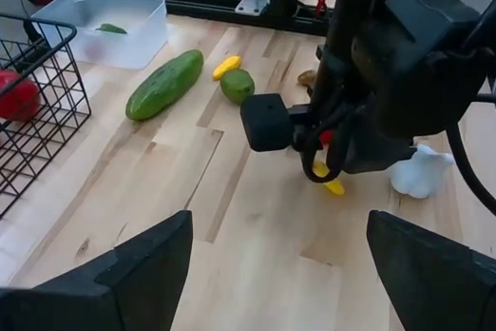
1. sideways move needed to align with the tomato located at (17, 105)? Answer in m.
left: 0.319
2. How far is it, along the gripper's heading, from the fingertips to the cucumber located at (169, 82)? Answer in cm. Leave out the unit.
35.3
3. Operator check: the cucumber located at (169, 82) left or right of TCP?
left
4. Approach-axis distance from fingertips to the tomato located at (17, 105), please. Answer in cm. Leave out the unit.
30.4
